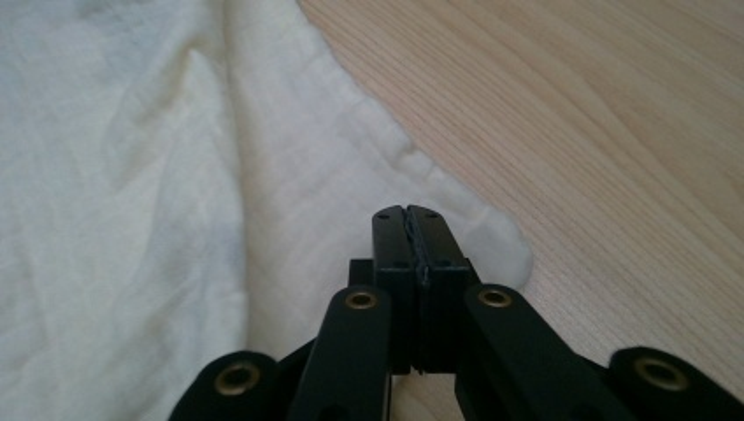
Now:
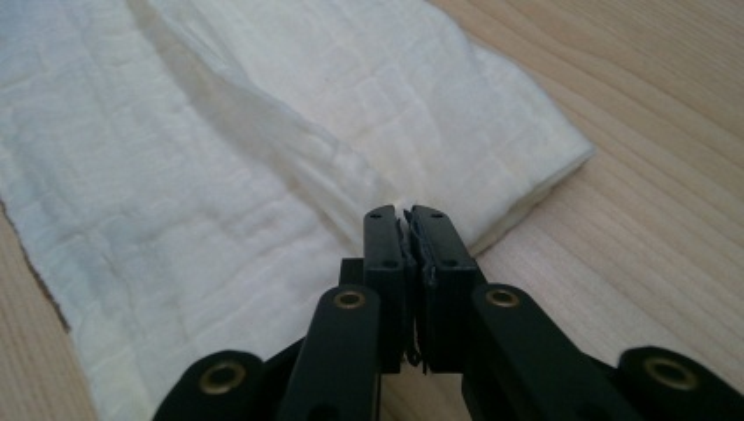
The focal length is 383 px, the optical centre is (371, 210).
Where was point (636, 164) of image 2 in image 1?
out of view
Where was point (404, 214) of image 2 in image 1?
moved
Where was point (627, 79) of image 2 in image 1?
hidden
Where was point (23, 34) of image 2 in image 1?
out of view
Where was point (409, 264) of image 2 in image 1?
on the gripper
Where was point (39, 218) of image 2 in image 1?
out of view
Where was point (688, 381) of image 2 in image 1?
on the gripper
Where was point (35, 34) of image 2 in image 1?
out of view
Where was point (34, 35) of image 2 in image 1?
out of view
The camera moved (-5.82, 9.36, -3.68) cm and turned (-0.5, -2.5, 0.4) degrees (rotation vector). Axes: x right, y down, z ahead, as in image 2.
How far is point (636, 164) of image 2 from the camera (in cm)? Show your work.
Match in image 1: out of view, so can't triangulate
Estimated depth ≈ 12.7 cm
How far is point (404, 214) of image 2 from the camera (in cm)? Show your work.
Match in image 1: it moved, so can't triangulate
Estimated depth ≈ 10.2 cm
